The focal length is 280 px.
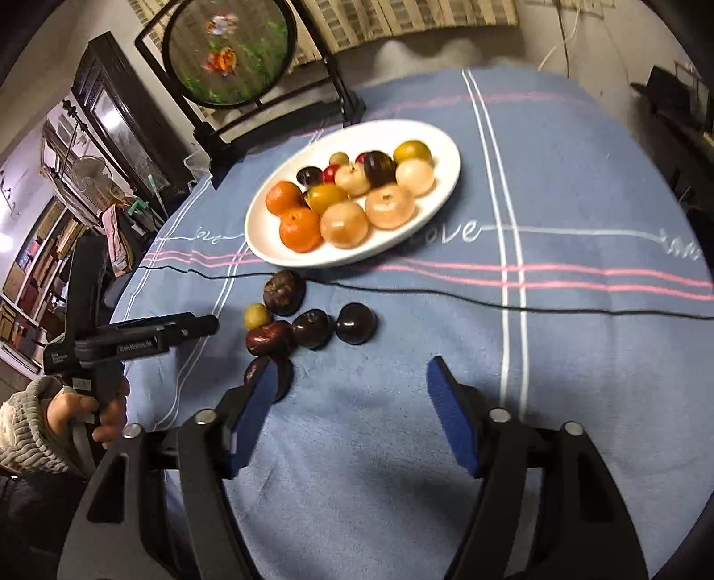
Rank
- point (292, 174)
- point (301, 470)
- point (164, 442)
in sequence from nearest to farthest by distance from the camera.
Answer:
1. point (164, 442)
2. point (301, 470)
3. point (292, 174)

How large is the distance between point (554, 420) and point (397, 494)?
0.343 feet

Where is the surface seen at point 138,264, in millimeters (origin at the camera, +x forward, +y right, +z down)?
(1614, -1650, -207)

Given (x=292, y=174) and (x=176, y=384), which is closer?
(x=176, y=384)

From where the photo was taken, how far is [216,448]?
6.4cm

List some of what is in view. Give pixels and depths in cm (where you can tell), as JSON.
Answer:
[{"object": "white oval plate", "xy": [440, 188]}, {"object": "blue striped bench cloth", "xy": [558, 188], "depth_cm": 19.2}]

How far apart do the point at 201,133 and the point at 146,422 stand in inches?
23.16

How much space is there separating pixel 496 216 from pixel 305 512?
0.279m

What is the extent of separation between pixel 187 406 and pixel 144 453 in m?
0.227

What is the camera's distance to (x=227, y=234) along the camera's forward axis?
0.385m

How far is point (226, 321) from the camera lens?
0.284m

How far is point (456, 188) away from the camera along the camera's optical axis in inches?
9.77

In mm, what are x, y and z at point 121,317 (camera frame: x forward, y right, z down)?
(415, -483, 54)

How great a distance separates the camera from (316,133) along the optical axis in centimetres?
47.9

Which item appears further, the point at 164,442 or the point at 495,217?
the point at 495,217

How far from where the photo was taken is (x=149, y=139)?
106.4 centimetres

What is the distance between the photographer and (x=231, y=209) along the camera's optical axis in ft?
1.395

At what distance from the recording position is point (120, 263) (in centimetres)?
155.5
